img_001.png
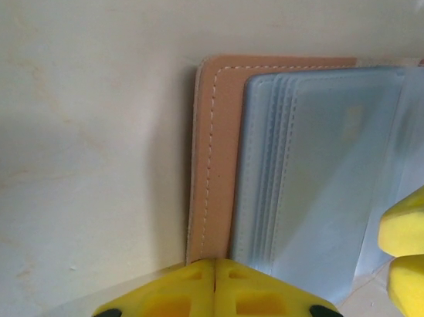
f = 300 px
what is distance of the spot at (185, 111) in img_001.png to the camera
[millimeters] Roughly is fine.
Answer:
73
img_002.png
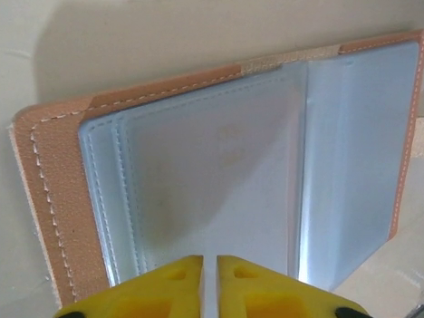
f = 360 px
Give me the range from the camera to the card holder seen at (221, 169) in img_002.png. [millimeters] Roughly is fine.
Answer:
100
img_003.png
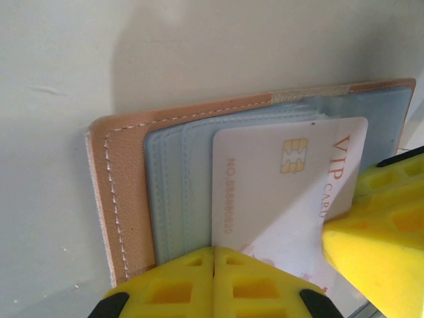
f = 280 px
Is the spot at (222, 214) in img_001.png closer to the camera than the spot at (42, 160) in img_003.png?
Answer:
no
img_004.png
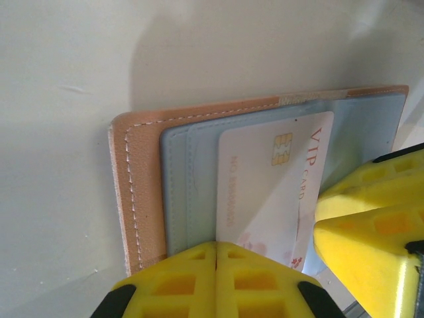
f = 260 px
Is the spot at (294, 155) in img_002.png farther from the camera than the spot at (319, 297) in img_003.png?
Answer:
yes
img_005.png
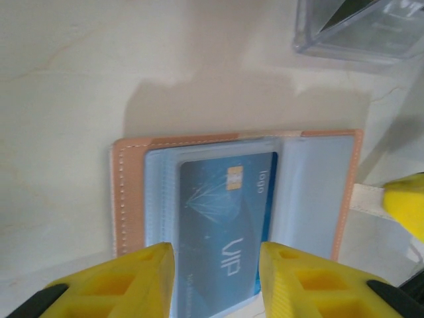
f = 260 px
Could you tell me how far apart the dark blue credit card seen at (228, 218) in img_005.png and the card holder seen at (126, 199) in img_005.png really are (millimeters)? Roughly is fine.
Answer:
48
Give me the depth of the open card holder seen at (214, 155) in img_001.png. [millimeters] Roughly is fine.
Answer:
75
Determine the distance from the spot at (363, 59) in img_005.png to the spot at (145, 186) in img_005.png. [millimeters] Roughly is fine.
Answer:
157
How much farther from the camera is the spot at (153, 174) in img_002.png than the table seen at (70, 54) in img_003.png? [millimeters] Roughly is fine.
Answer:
31
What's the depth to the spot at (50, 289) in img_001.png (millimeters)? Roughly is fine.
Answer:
68
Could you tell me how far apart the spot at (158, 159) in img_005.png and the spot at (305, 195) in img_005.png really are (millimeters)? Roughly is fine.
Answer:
95
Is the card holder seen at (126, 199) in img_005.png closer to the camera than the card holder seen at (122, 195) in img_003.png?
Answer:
no
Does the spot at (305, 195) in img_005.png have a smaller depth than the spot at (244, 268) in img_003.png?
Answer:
no
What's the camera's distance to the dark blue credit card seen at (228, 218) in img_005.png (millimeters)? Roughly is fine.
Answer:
123
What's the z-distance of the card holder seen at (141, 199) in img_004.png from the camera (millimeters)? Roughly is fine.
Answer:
72
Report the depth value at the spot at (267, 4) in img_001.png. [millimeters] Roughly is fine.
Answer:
77
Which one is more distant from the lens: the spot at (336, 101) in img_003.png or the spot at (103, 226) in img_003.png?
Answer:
spot at (336, 101) in img_003.png
